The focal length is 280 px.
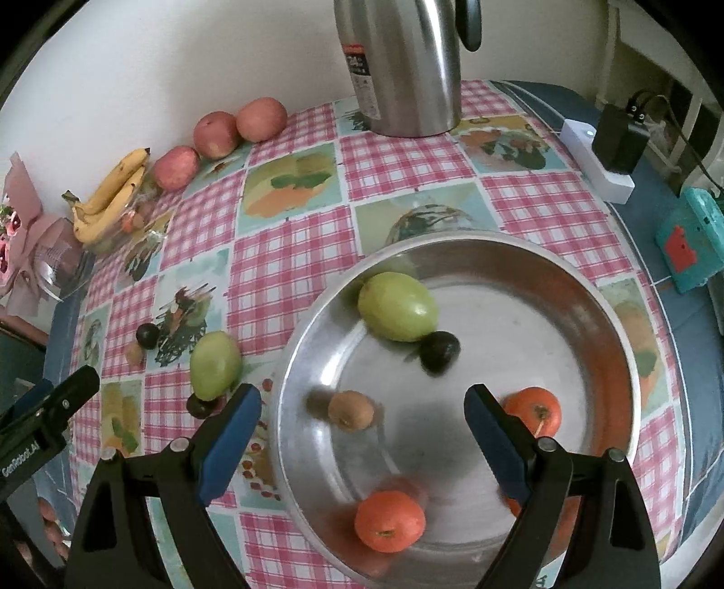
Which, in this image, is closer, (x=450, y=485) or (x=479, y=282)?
(x=450, y=485)

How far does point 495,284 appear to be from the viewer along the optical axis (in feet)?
0.585

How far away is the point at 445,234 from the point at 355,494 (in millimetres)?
180

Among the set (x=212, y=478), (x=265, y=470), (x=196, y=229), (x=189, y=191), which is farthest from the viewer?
(x=189, y=191)

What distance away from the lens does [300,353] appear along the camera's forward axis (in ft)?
0.548

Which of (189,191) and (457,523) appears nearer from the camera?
(457,523)

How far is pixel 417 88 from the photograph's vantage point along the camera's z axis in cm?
21.2

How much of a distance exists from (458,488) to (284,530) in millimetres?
127

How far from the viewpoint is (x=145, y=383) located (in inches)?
8.85

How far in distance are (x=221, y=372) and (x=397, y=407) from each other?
12.5 centimetres

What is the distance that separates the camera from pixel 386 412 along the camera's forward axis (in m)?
0.171

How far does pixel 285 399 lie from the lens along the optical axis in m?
0.158

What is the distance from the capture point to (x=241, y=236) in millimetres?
261

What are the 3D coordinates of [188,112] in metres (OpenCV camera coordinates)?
(-0.282, -0.325, 0.300)

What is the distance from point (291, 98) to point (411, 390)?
0.438m

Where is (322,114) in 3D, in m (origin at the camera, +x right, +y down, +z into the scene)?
(-0.057, -0.290, 0.332)

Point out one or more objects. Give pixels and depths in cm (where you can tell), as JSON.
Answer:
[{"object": "brown fruit", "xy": [351, 410], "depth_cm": 15.5}, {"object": "white power strip", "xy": [593, 161]}, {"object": "green mango", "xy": [397, 306], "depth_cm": 15.6}, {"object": "steel bowl", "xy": [601, 317]}, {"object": "dark plum", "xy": [438, 351], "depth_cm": 15.7}, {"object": "teal box", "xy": [687, 240]}]

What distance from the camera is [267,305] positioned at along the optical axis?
22.2 cm
